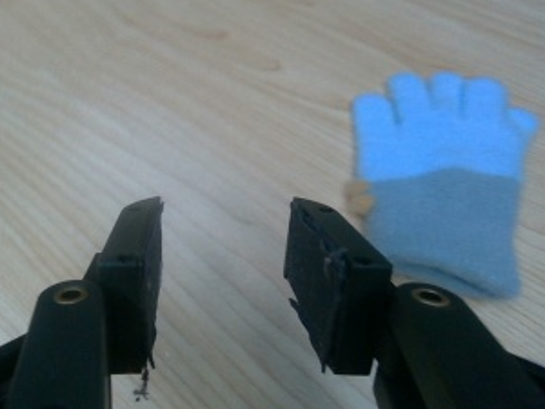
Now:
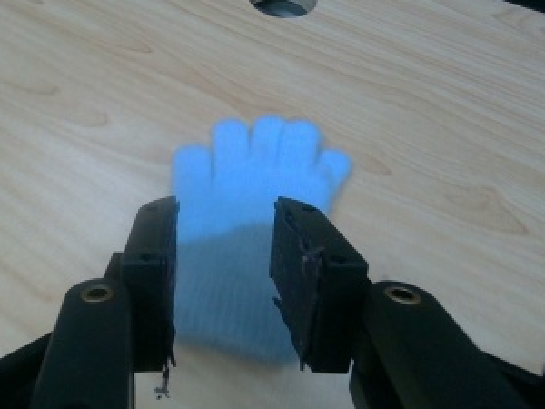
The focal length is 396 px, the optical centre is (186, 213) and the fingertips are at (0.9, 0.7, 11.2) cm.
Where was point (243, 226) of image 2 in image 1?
[441, 171]
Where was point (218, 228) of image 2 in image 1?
[416, 171]
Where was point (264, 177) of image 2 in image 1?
[453, 129]
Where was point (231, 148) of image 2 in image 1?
[412, 101]
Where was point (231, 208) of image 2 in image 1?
[425, 155]
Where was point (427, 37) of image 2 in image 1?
out of view
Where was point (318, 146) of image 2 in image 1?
[504, 103]
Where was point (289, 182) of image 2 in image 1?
[481, 135]
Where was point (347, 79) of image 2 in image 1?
[518, 43]
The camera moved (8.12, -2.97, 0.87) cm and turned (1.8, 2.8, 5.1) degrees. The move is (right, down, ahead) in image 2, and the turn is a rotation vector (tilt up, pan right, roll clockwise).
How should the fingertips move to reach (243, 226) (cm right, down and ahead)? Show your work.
In image 1: (441, 171)
Lens distortion: small
Corrected for the turn = (441, 171) rotated by (-1.8, -2.8, -5.1) degrees = (410, 164)
Shift in x = 410 - 243 = 167 px
Pixels from centre = 410 - 186 = 224 px
Depth = (focal length * move right - pixels from centre * move ahead) / shift = (396 * 8.12 - 224 * 0.87) / 167 = (3215.52 - 194.88) / 167 = 3020.64 / 167 = 18.1 cm
Right of the camera = (x - centre x) * depth / focal length = (243 - 186) * 18.1 / 396 = 2.6 cm
Down from the camera = (y - centre y) * depth / focal length = (226 - 213) * 18.1 / 396 = 0.6 cm
Offset = (right, down, depth) - fingertips = (2.6, 0.6, 18.1) - (0.9, 0.7, 11.2) = (1.7, -0.1, 6.9) cm
Would closing now pinch that exact spot? no
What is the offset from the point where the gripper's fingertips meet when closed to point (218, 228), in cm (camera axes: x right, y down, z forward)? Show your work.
In image 1: (416, 171)
Lens distortion: small
Corrected for the turn = (416, 171) rotated by (-1.8, -2.8, -5.1) degrees = (386, 166)
Shift in x = 386 - 218 = 168 px
Pixels from centre = 386 - 186 = 200 px
Depth = (focal length * move right - pixels from centre * move ahead) / shift = (396 * 8.12 - 200 * 0.87) / 168 = (3215.52 - 174) / 168 = 3041.52 / 168 = 18.1 cm
Right of the camera = (x - centre x) * depth / focal length = (218 - 186) * 18.1 / 396 = 1.5 cm
Down from the camera = (y - centre y) * depth / focal length = (228 - 213) * 18.1 / 396 = 0.7 cm
Offset = (right, down, depth) - fingertips = (1.5, 0.7, 18.1) - (0.9, 0.7, 11.2) = (0.6, 0.0, 6.9) cm
Would closing now pinch that exact spot? no
